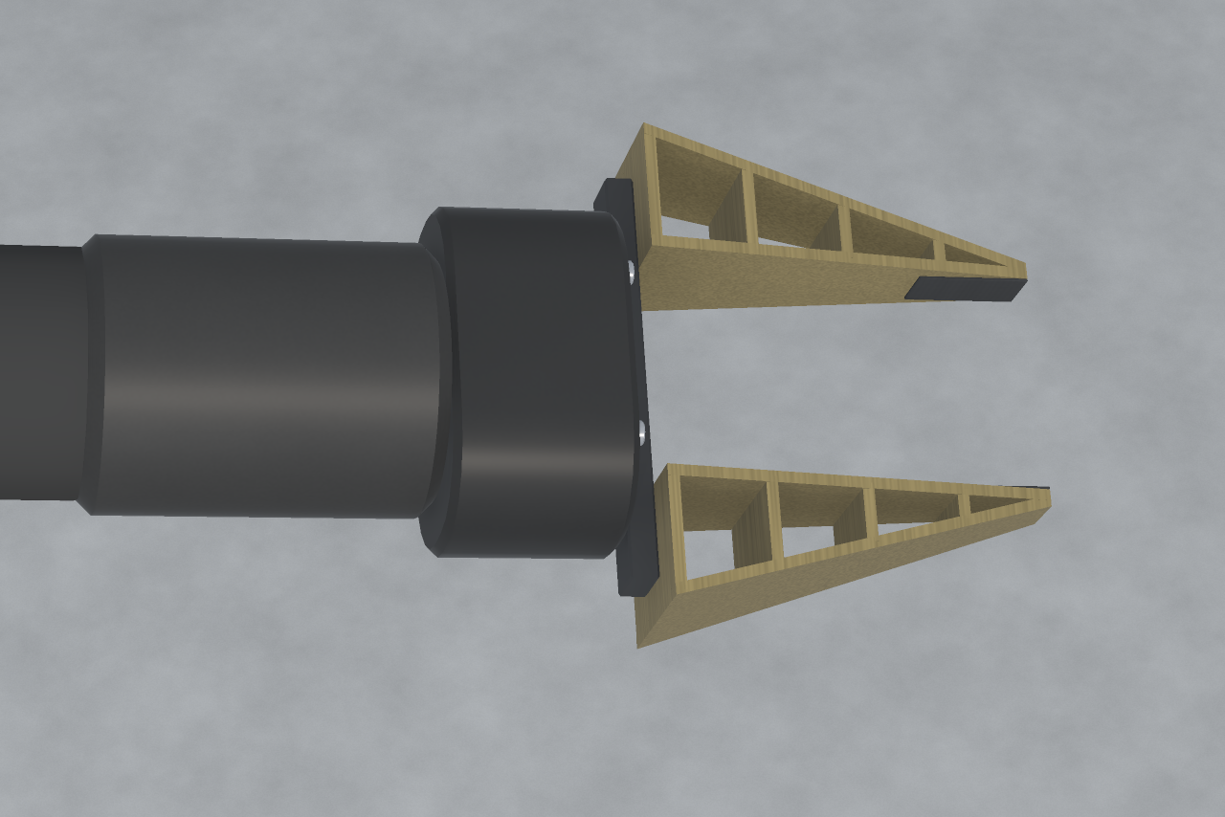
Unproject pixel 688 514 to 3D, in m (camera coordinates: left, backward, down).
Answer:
(-0.015, -0.776, 0.021)

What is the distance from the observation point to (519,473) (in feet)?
2.44

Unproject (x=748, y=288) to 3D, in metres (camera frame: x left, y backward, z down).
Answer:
(-0.028, -0.794, -0.025)

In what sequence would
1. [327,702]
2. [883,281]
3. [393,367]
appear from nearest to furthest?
[393,367] < [883,281] < [327,702]

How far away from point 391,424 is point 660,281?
77mm

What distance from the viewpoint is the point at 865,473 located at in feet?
7.35

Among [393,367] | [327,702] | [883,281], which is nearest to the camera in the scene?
[393,367]

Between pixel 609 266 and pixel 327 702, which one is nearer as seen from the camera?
pixel 609 266

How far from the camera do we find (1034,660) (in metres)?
2.15

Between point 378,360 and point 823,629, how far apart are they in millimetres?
1443

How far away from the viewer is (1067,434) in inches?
89.04

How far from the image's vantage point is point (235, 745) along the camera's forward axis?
2110mm

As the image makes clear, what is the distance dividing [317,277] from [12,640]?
4.747 feet

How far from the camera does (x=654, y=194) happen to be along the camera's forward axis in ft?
2.54

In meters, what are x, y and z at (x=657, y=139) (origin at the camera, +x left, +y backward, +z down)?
(-0.009, -0.779, -0.055)

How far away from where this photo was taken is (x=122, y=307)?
28.77 inches

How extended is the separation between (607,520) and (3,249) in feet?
0.42

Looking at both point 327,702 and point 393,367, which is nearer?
point 393,367

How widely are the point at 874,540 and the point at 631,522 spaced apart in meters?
0.05

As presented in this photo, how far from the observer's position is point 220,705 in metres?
2.13

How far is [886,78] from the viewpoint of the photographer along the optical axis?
2.45 metres

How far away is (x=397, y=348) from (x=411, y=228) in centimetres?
162.9

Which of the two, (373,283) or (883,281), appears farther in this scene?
(883,281)
